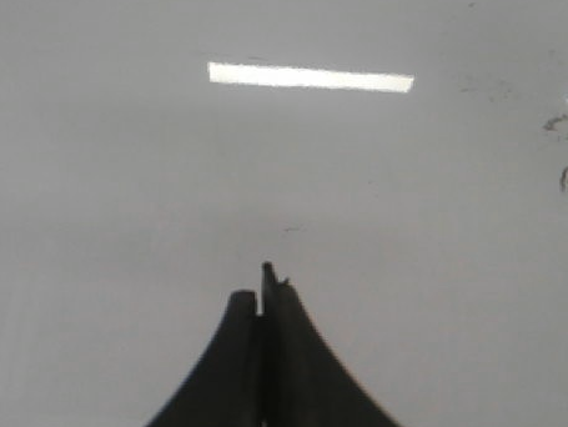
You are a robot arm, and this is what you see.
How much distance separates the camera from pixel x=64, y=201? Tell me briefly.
Pixel x=64, y=201 is at a depth of 0.354 m.
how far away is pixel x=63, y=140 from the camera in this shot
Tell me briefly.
Along the camera's viewing axis, pixel x=63, y=140 is 0.348 m out.
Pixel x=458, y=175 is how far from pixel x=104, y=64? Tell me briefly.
Pixel x=104, y=64 and pixel x=458, y=175 sit about 0.213 m from each other.
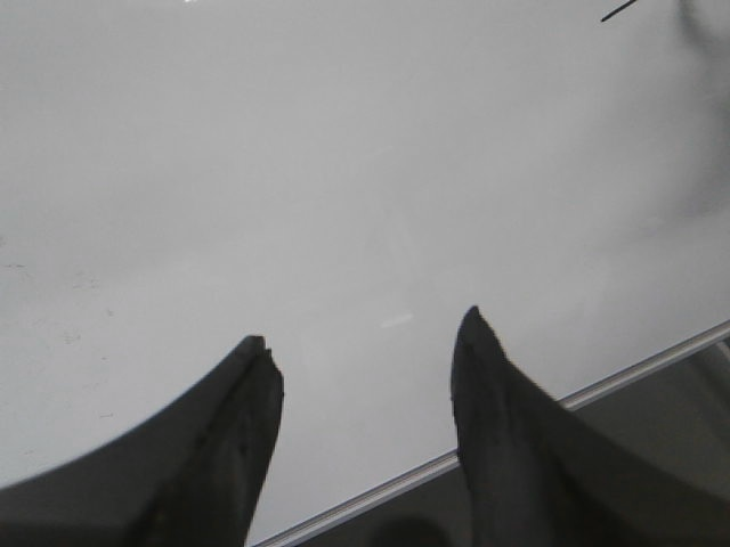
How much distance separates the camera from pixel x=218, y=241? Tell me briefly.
Pixel x=218, y=241 is at a depth of 0.323 m.
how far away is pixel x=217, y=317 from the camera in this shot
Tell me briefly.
Along the camera's viewing axis, pixel x=217, y=317 is 0.341 m out.
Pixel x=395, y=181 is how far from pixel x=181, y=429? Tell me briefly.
Pixel x=181, y=429 and pixel x=395, y=181 sit about 0.283 m from each other.
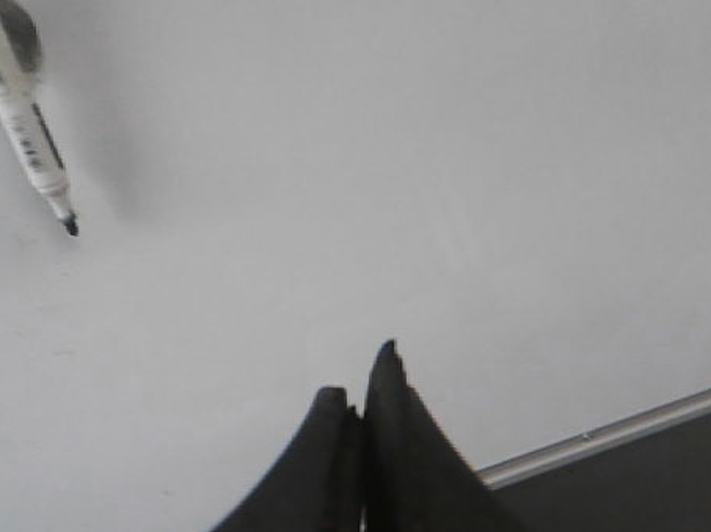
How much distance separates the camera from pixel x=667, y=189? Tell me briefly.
Pixel x=667, y=189 is at a depth of 0.418 m.
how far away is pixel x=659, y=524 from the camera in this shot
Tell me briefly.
Along the camera's viewing axis, pixel x=659, y=524 is 1.094 m out.
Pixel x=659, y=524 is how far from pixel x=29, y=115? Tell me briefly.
Pixel x=29, y=115 and pixel x=659, y=524 sit about 1.062 m from each other.
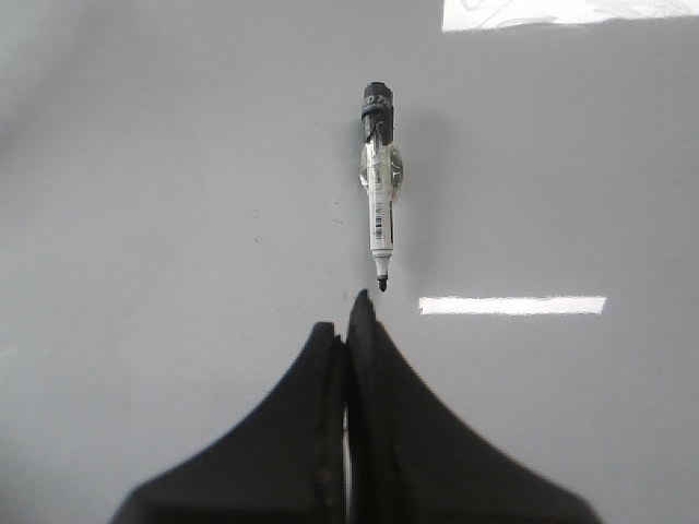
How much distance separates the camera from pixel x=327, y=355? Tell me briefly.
Pixel x=327, y=355 is at a depth of 0.100 m.
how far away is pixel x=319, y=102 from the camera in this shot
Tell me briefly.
Along the camera's viewing axis, pixel x=319, y=102 is 0.370 m out.
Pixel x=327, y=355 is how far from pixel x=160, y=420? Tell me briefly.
Pixel x=160, y=420 and pixel x=327, y=355 sit about 0.285 m from each other.
